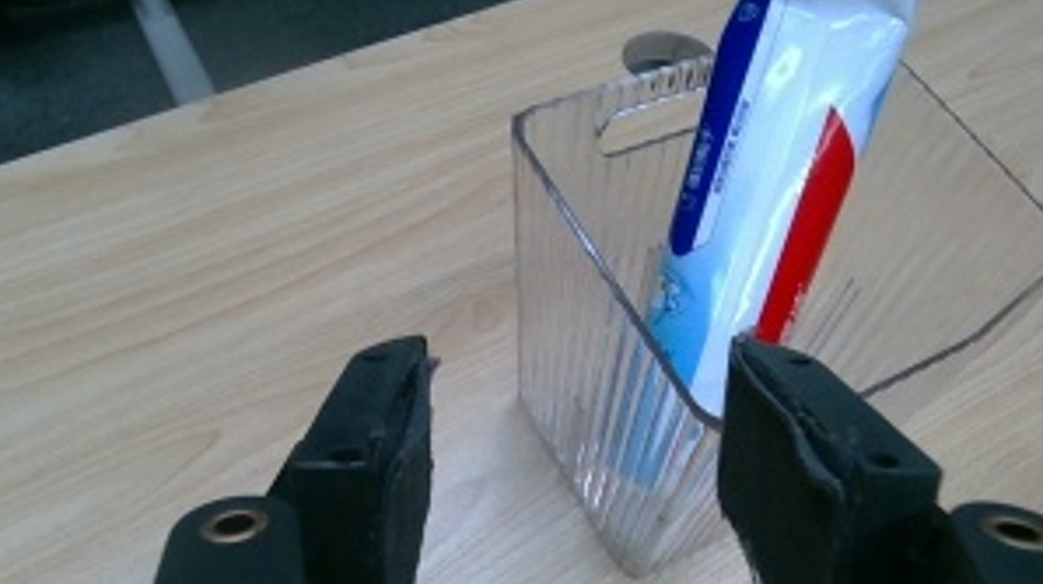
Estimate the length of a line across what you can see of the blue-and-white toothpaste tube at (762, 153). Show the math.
Real size ≈ 4.1 cm
Endpoints: (696, 127), (846, 187)
Size in the image = sqrt((846 - 696)^2 + (187 - 127)^2) = 162 px
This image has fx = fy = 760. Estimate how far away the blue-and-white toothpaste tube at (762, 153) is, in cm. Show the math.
Depth = focal length * real size / size in the image = 760 * 4.1 / 162 = 19.2 cm
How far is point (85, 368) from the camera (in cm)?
27.1
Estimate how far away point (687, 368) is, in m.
0.203
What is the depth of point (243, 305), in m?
0.290
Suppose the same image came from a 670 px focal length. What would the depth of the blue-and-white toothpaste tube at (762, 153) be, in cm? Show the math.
Depth = focal length * real size / size in the image = 670 * 4.1 / 162 = 17.0 cm
